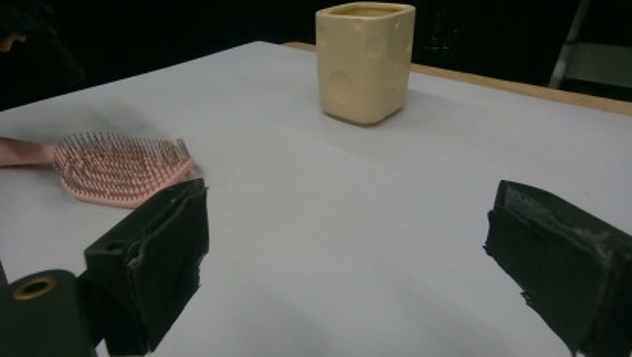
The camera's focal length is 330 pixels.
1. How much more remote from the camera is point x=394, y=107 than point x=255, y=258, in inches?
approximately 5.7 inches
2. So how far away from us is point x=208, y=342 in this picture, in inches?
approximately 6.8 inches
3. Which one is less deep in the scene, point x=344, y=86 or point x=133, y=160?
point x=133, y=160
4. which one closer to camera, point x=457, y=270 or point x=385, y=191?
point x=457, y=270
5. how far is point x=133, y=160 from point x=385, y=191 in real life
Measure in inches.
approximately 8.7 inches
